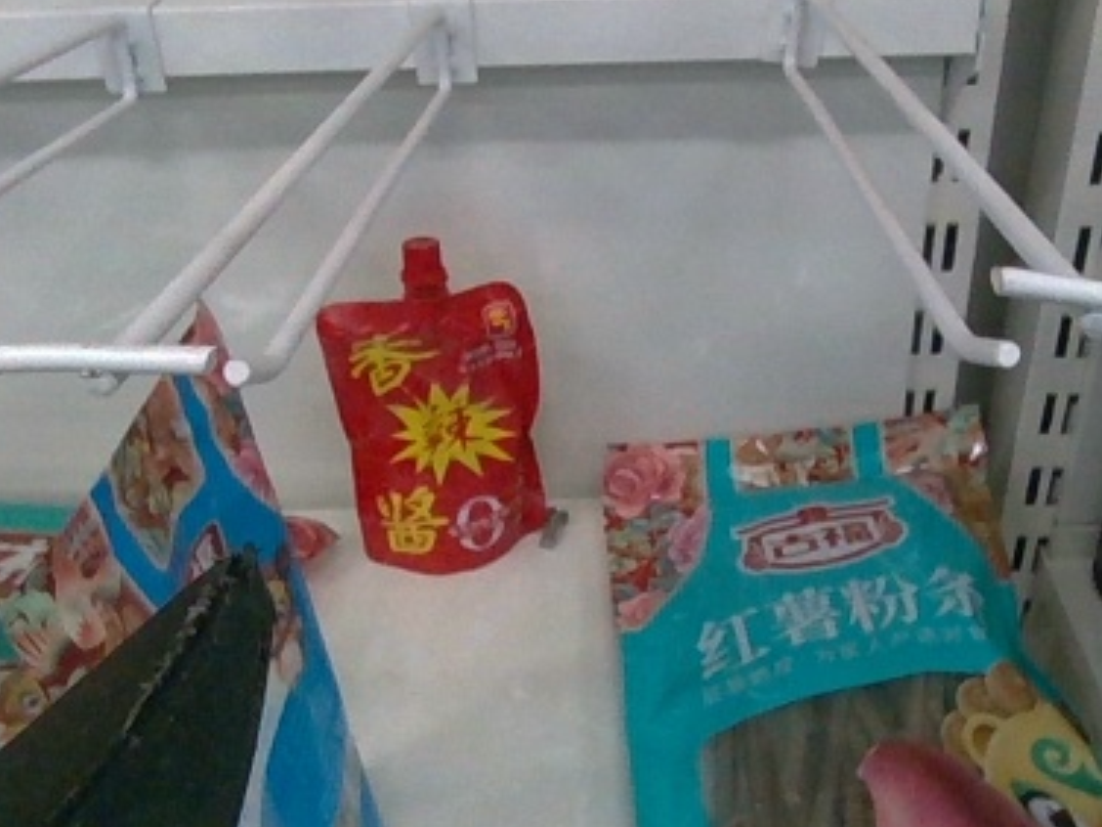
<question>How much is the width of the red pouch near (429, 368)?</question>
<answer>9.3 centimeters</answer>
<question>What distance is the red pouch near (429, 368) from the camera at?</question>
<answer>54.6 centimeters</answer>
